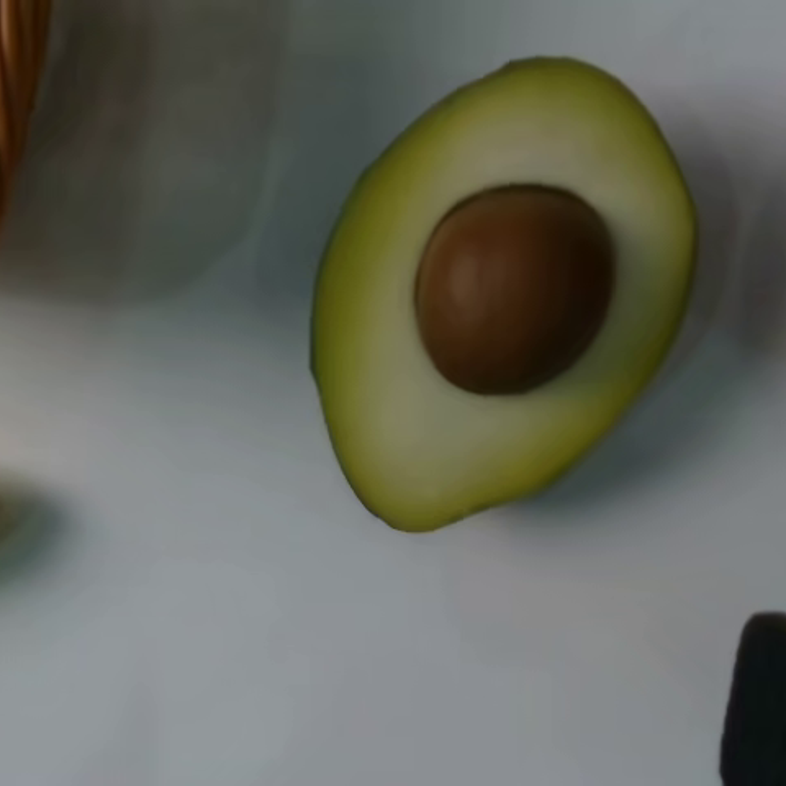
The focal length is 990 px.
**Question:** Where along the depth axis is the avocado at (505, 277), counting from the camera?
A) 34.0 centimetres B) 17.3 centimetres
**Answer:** B

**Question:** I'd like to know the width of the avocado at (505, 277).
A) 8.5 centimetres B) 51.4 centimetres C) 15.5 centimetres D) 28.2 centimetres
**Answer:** A

